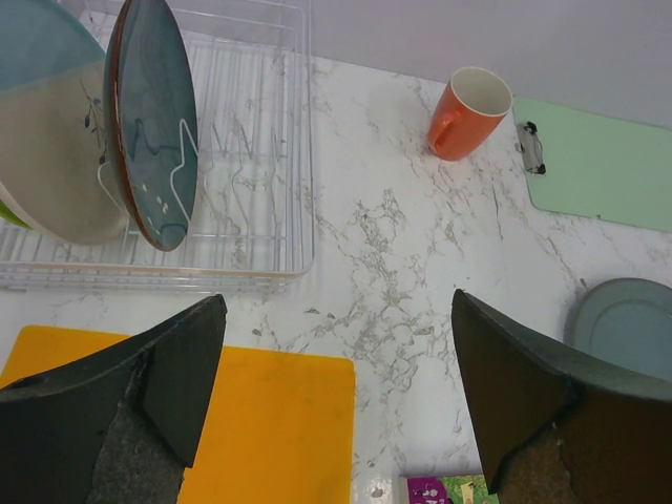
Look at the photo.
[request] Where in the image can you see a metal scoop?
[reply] no metal scoop in view
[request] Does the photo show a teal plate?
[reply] yep
